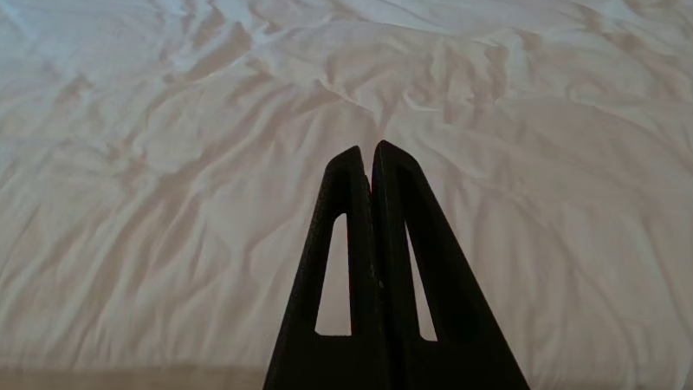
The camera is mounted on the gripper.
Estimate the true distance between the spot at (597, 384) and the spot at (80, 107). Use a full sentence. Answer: The segment joining the spot at (597, 384) and the spot at (80, 107) has a length of 20.1 inches.
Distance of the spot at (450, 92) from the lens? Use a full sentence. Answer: The camera sees the spot at (450, 92) at a depth of 24.3 inches.
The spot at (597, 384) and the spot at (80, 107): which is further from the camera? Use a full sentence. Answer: Between the spot at (597, 384) and the spot at (80, 107), the more distant from the lens is the spot at (80, 107).
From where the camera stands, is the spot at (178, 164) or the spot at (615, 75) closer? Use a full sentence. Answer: Of the spot at (178, 164) and the spot at (615, 75), the camera is closer to the spot at (178, 164).
